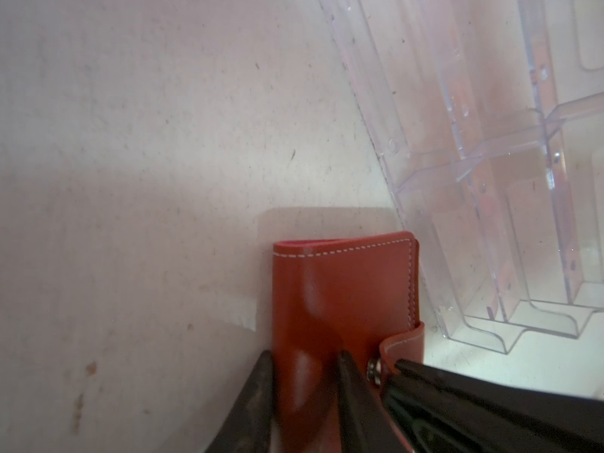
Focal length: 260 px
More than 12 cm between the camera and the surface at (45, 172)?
No.

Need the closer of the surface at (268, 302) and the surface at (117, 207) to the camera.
surface at (117, 207)

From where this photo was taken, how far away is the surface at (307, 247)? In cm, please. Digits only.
8.8

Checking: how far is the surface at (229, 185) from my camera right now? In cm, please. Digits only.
8.8

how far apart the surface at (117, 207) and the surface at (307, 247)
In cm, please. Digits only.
5.7

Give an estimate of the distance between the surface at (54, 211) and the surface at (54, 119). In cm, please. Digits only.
2.2

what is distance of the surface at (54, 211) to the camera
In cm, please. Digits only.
6.7

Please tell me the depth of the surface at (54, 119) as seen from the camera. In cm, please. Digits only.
6.5

